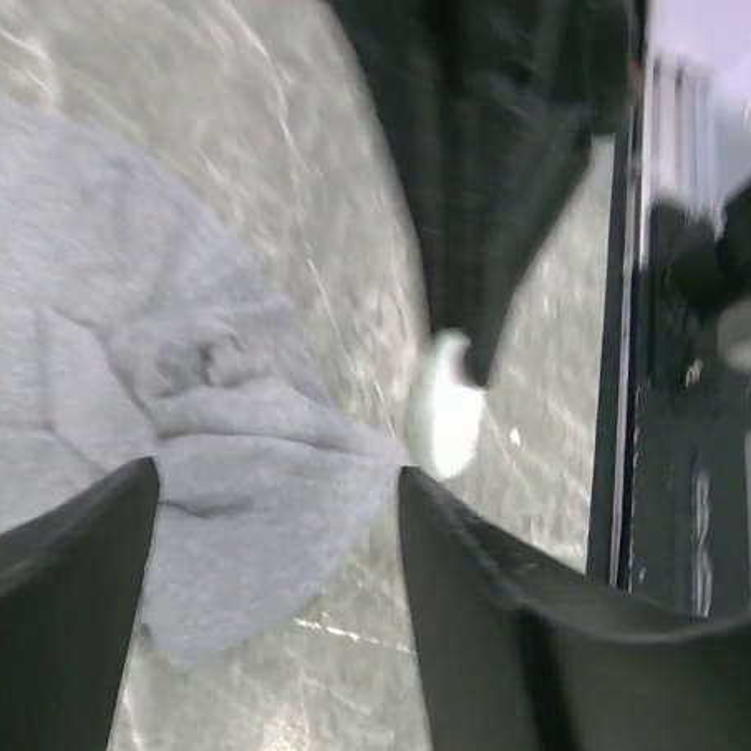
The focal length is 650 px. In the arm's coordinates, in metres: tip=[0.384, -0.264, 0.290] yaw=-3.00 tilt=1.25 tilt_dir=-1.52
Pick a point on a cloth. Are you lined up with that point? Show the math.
Cloth: pixel (116, 332)
Where the gripper would land if it went straight down: (186, 568)
Error right in the picture ≈ -0.050 m
Error up in the picture ≈ 0.144 m
Picture right, in the arm's axes = (cos(yaw), sin(yaw)) = (cos(-3.00), sin(-3.00)) = (-0.990, -0.141)
Picture up, in the arm's axes = (-sin(yaw), cos(yaw)) = (0.141, -0.990)
Move = error right * picture right + error up * picture up = -0.050 * (-0.990, -0.141) + 0.144 * (0.141, -0.990) = (0.070, -0.136) m
Target = tip + move = (0.384, -0.264) + (0.070, -0.136) = (0.454, -0.400) m
Length of the move = sqrt(0.070^2 + (-0.136)^2) = 0.153 m
Lined up (within 0.02 m)? 0.153 >= 0.02, so no
